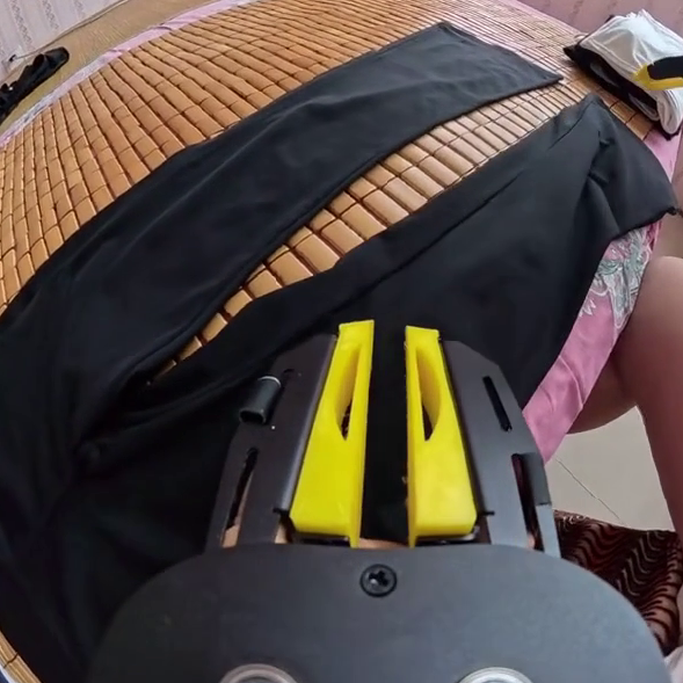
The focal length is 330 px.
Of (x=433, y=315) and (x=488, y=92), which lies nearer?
(x=433, y=315)

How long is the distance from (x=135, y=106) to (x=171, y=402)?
576 mm

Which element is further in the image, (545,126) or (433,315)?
(545,126)

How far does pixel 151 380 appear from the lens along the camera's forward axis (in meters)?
0.290

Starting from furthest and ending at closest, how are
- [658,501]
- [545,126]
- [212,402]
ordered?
[658,501]
[545,126]
[212,402]

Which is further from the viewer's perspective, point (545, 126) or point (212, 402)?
point (545, 126)

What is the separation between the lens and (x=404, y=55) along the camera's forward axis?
1.551ft

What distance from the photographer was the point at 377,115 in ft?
1.300

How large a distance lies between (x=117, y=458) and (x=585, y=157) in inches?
27.88

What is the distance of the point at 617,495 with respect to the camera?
815 millimetres

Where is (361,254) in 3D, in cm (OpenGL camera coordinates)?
(1.8, 8.6, -31.6)

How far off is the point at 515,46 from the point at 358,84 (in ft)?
1.632

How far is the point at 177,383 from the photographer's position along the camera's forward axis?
282mm

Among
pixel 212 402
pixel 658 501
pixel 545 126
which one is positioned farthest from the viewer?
pixel 658 501

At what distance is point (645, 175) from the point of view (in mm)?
329

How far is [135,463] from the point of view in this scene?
0.863 ft

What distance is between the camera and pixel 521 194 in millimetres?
336

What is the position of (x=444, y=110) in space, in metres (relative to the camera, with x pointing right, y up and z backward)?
(0.144, 0.348, -0.400)

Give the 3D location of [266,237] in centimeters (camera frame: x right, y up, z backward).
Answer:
(-8.2, 10.9, -33.5)

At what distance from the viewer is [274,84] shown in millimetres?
451

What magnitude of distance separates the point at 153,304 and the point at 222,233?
10.5 centimetres

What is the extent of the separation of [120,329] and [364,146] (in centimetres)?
35.6

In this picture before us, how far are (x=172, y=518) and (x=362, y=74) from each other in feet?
2.159
